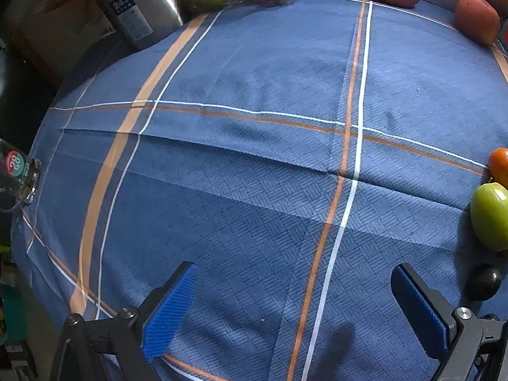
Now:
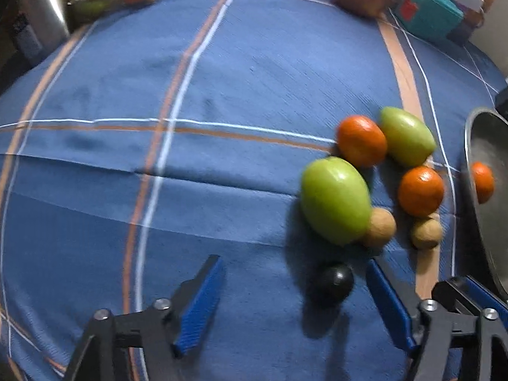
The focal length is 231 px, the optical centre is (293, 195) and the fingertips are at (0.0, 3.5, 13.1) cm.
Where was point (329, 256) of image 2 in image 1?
[480, 261]
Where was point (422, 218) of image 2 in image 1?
out of view
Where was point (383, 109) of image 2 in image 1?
out of view
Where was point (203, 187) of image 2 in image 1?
[395, 194]
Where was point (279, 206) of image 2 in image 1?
[453, 218]
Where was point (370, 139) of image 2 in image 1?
out of view
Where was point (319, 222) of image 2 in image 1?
[487, 233]
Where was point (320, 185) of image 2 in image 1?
[491, 204]
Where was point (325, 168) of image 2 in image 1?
[494, 190]
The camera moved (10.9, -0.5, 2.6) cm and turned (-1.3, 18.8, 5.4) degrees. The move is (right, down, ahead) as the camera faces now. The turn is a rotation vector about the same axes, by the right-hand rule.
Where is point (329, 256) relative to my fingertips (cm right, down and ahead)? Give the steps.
Same point in image 1: (480, 261)
Lens distortion: too large to triangulate
Depth ≈ 14.0 cm
Right of the camera ≈ 2.3 cm
Down from the camera ≈ 3.8 cm
Offset = (right, down, depth) - fingertips = (2.3, 3.8, 14.0) - (0.0, 3.5, 13.1) = (2.3, 0.3, 0.9) cm
Between the fingers? maybe
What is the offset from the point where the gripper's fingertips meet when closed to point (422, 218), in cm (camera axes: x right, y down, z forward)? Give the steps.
Same point in image 1: out of view, so can't triangulate
Depth ≈ 14.8 cm
Right of the camera ≈ 9.4 cm
Down from the camera ≈ 1.7 cm
Offset = (right, down, depth) - fingertips = (9.4, 1.7, 14.8) - (0.0, 3.5, 13.1) = (9.4, -1.8, 1.7) cm
Between the fingers? no
